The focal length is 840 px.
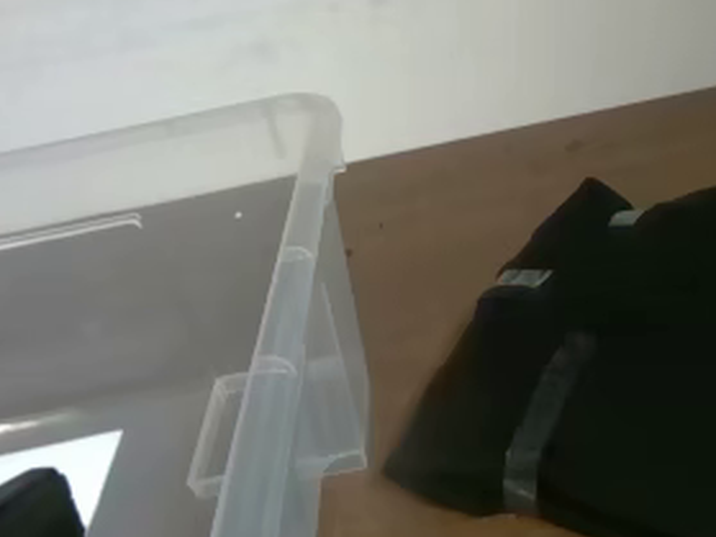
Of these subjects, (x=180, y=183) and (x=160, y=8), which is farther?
(x=160, y=8)

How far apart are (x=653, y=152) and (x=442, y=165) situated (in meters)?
0.148

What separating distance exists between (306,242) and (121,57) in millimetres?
406

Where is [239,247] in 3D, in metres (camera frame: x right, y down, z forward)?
(-0.052, -0.010, 0.390)

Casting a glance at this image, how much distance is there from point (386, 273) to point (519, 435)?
0.192m

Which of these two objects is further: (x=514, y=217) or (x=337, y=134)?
(x=514, y=217)

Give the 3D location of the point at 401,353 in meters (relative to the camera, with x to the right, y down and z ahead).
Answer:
(0.023, 0.042, 0.420)

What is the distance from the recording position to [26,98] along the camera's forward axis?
61.3 cm

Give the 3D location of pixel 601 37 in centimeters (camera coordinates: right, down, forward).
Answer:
(17.9, -16.9, 58.3)

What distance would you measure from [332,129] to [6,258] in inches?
6.82

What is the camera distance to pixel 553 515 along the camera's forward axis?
30.3 centimetres

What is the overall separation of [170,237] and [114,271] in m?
0.033

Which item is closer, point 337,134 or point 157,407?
point 337,134

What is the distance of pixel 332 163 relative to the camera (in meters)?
0.292

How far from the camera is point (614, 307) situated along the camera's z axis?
327mm

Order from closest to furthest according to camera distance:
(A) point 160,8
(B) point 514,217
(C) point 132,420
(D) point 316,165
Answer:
(D) point 316,165
(C) point 132,420
(B) point 514,217
(A) point 160,8

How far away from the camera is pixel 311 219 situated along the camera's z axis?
0.843ft

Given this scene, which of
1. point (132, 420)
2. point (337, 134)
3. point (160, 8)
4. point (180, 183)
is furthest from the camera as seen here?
point (160, 8)

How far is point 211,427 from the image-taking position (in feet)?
1.313

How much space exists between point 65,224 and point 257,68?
0.252m

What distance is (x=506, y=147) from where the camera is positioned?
592 millimetres

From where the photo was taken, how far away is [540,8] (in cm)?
57.4

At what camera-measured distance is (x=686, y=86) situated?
23.66 inches
